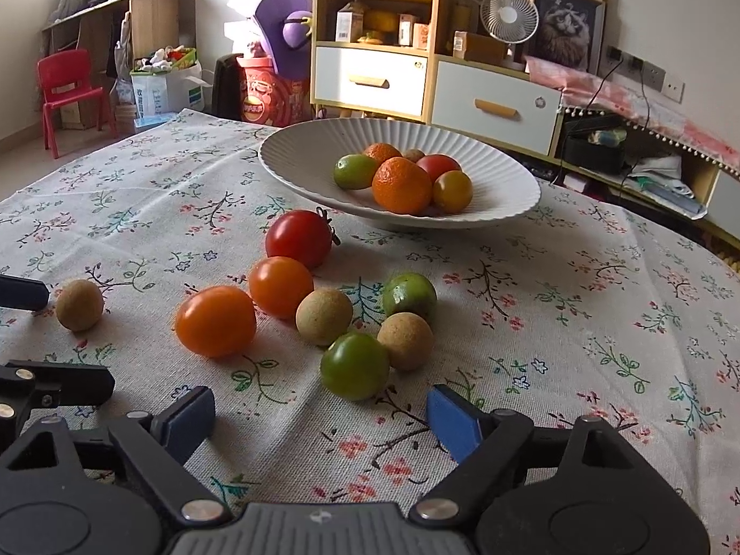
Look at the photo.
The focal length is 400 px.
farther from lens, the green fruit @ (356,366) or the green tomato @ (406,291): the green tomato
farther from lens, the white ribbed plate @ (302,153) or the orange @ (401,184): the white ribbed plate
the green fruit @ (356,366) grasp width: 2.6 cm
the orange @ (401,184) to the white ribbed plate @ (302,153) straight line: 9.4 cm
